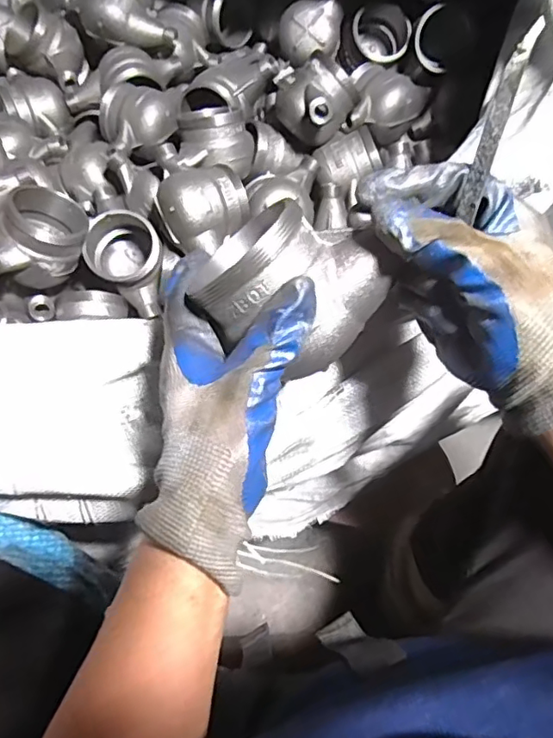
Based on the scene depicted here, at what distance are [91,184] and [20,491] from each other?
0.420m

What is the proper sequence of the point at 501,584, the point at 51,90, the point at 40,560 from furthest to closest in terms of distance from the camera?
the point at 51,90 > the point at 40,560 > the point at 501,584

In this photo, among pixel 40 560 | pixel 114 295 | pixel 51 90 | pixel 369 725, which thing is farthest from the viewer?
pixel 51 90

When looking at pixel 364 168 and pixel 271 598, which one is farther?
pixel 271 598

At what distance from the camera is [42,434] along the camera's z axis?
1.250ft

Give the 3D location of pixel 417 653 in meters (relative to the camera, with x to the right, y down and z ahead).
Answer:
(0.087, 0.176, 0.347)

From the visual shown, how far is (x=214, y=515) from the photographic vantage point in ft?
0.870

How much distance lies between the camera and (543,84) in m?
0.456

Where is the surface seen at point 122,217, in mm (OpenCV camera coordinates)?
(-163, -160, 593)

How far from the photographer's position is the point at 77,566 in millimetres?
459

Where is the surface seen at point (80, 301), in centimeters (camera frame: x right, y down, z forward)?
(-20.9, -7.2, 59.9)

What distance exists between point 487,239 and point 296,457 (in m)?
0.218

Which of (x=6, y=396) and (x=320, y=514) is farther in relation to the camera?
(x=320, y=514)

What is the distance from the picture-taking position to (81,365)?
40.7cm

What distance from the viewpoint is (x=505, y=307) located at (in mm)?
252

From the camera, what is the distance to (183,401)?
0.917 feet

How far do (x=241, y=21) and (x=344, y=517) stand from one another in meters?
0.742

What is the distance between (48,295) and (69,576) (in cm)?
30.9

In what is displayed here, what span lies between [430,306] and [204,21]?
2.296ft

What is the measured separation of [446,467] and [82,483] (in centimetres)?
43.2

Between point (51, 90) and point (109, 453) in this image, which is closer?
point (109, 453)

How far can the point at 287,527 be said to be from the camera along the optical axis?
2.034ft

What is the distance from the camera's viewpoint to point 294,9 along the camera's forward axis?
71.2cm
